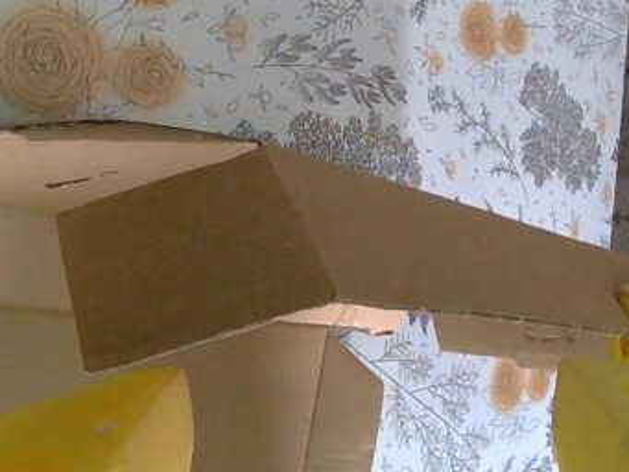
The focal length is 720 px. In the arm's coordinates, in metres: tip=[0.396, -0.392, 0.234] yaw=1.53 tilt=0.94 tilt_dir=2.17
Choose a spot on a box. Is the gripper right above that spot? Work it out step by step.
Box: pixel (207, 255)
Where the gripper would land: (191, 346)
Offset right in the picture ≈ 0.006 m
Offset up in the picture ≈ 0.014 m
Picture right, in the arm's axes = (cos(yaw), sin(yaw)) = (cos(1.53), sin(1.53)) = (0.041, 0.999)
Picture up, in the arm's axes = (-sin(yaw), cos(yaw)) = (-0.999, 0.041)
Move = offset right × picture right + offset up × picture up = 0.006 × (0.041, 0.999) + 0.014 × (-0.999, 0.041) = (-0.014, 0.007) m
Target = tip + move = (0.396, -0.392) + (-0.014, 0.007) = (0.382, -0.385) m
Length of the move = √((-0.014)² + 0.007²) = 0.016 m
Lined up (within 0.02 m)? 0.016 < 0.02, so yes
